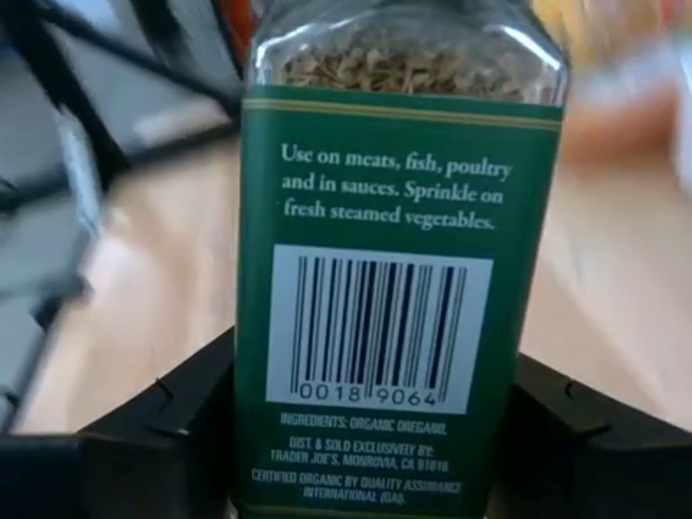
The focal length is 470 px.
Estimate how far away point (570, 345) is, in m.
0.28
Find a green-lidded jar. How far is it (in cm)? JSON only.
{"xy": [407, 94], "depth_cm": 5.9}
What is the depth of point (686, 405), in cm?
23.9
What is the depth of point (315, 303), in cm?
6.5
